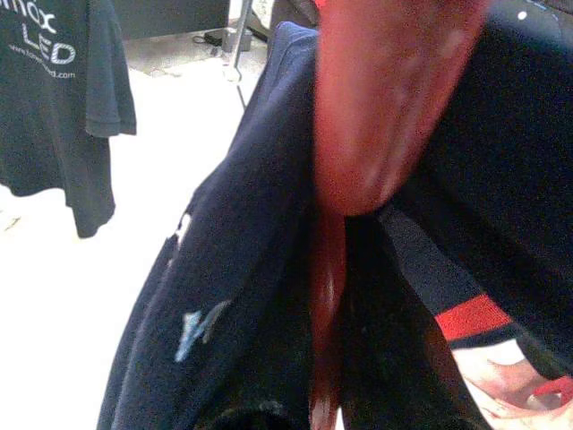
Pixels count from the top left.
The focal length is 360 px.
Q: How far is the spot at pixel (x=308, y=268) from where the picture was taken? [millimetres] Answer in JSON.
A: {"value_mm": 66}
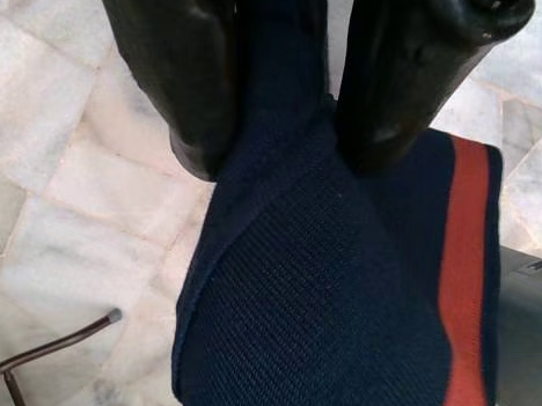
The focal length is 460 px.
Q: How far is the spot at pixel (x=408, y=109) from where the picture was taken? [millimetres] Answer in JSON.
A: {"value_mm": 74}
